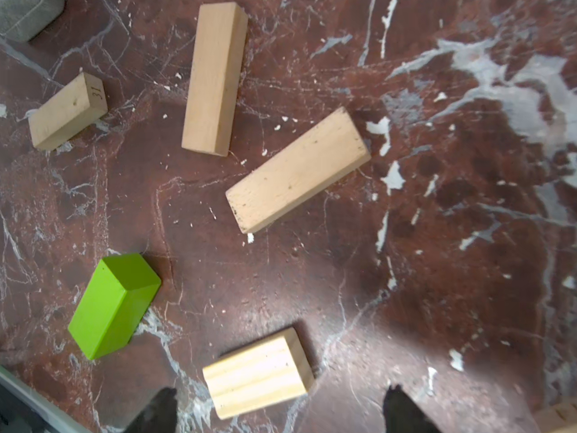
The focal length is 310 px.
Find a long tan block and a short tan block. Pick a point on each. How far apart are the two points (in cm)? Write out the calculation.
Long tan block: at (298, 170), depth ≈ 15.2 cm
Short tan block: at (257, 374), depth ≈ 16.5 cm
Offset in the image plane ≈ 10.2 cm
Depth offset = 16.5 - 15.2 = 1.3 cm
Straight-line distance = √(offset in the image plane² + depth offset²) = √(10.2² + 1.3²) = 10.3 cm
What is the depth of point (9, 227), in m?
0.29
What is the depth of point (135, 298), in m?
0.20
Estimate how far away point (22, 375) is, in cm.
29.3
